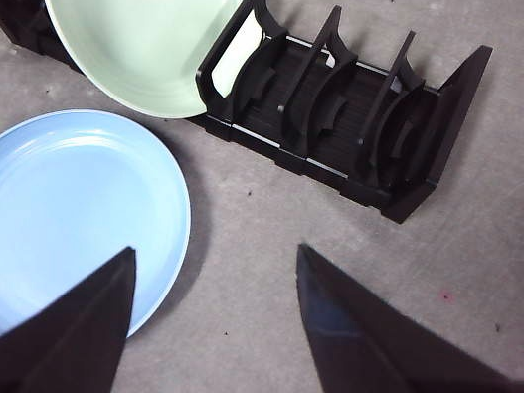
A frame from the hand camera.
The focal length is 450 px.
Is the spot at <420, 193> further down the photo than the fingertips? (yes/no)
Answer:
No.
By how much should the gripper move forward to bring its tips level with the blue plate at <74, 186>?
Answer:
23.5 centimetres.
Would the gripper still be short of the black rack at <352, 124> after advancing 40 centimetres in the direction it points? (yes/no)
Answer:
No.
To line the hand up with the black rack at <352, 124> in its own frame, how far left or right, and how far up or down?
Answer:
Right 11.6 centimetres, then down 4.2 centimetres.
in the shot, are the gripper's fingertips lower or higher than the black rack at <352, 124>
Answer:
Lower.
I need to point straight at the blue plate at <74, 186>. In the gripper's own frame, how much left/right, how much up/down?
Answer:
Left 11.7 centimetres, then down 9.0 centimetres.
